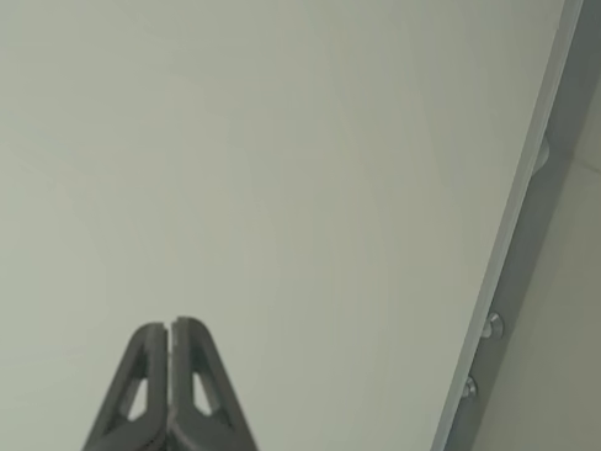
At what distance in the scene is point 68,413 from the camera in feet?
2.468

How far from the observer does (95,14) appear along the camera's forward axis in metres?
0.586

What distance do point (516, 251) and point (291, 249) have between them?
348 millimetres

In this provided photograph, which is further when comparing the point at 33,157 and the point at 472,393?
the point at 472,393

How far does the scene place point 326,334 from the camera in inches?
31.82

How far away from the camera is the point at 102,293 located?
0.699 m

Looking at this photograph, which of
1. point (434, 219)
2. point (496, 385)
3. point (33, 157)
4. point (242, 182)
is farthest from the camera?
point (496, 385)

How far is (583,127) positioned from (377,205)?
0.852 feet

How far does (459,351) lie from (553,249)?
0.577ft

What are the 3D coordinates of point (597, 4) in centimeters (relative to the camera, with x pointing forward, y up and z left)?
(79.1, 24.8, -32.9)

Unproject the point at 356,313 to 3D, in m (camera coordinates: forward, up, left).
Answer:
(0.807, -0.115, -0.070)

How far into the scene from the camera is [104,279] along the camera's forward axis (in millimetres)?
693

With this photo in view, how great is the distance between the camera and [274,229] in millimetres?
728

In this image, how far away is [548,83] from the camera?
74.7 centimetres

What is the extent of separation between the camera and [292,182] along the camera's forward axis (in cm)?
71.2

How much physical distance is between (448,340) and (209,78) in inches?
19.00

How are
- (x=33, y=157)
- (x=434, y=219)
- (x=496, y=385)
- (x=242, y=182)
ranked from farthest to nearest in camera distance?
(x=496, y=385) > (x=434, y=219) > (x=242, y=182) > (x=33, y=157)

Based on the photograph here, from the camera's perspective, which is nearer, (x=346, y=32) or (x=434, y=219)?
(x=346, y=32)

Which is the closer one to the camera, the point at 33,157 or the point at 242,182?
the point at 33,157

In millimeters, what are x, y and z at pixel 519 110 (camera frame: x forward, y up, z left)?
(752, 125, -236)

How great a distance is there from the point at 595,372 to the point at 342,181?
36.4 centimetres

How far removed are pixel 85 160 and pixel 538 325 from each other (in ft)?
2.029

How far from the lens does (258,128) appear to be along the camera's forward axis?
676 millimetres
